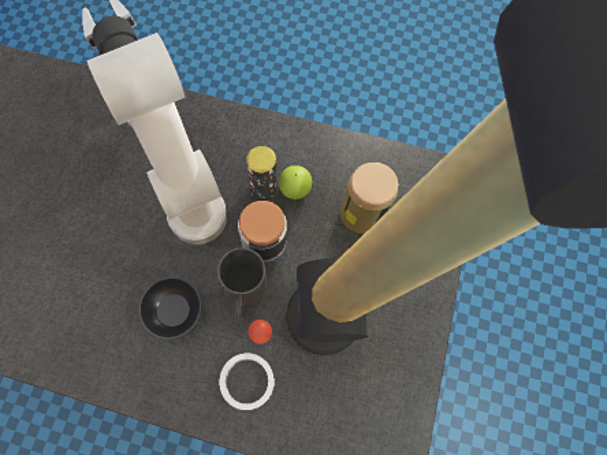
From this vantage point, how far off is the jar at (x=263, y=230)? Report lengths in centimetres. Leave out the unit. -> 86.6
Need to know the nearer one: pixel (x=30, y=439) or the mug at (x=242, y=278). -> mug at (x=242, y=278)
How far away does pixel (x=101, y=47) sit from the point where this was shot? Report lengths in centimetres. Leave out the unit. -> 97.6
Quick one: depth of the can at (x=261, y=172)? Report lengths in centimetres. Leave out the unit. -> 88.8
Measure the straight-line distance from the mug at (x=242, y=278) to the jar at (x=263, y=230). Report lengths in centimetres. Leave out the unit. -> 13.2
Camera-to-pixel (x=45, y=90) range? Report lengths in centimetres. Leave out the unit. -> 107.2
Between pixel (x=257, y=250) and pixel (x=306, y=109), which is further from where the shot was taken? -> pixel (x=306, y=109)
